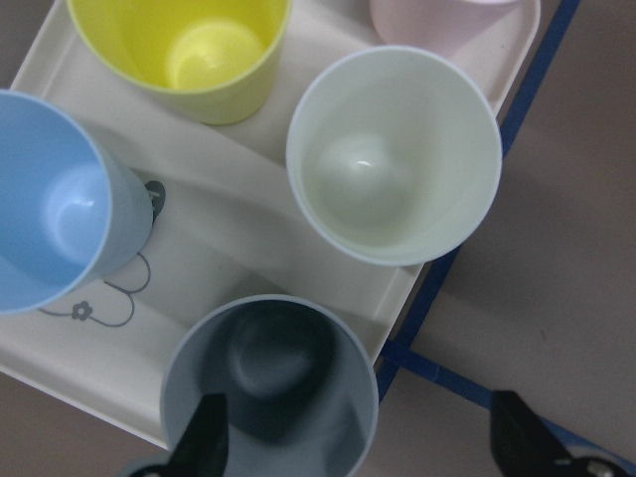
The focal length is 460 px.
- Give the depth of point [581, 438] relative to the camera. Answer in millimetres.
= 254
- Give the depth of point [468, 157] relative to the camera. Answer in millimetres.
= 176
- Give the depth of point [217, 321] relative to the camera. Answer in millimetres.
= 185
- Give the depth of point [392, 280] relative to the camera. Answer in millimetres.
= 245
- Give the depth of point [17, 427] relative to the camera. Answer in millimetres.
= 233
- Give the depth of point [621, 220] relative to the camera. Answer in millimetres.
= 256
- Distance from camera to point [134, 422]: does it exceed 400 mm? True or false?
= False
